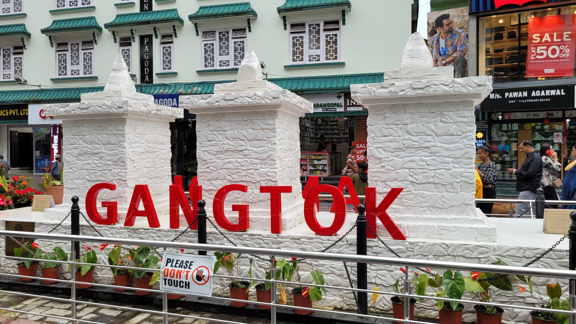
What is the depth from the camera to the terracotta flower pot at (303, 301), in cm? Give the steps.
Edge pixels: (301, 287), (301, 314)
True size parallel to the image plane: about 33.7 cm
Size in the image = 314 - 287 = 27 px
Focal length: about 400 px
Depth = focal length * true size / size in the image = 400 * 33.7 / 27 = 499.3 cm
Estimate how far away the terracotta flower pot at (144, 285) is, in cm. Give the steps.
Edge pixels: (143, 277), (143, 295)
True size parallel to the image plane: about 25.3 cm
Size in the image = 295 - 277 = 18 px
Depth = focal length * true size / size in the image = 400 * 25.3 / 18 = 562.2 cm
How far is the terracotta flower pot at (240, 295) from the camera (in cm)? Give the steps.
Edge pixels: (239, 281), (239, 307)
True size parallel to the image plane: about 34.1 cm
Size in the image = 307 - 281 = 26 px
Depth = focal length * true size / size in the image = 400 * 34.1 / 26 = 524.6 cm
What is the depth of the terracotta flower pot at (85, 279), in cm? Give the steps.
Edge pixels: (88, 270), (88, 287)
True size parallel to the image plane: about 26.2 cm
Size in the image = 287 - 270 = 17 px
Depth = focal length * true size / size in the image = 400 * 26.2 / 17 = 616.5 cm
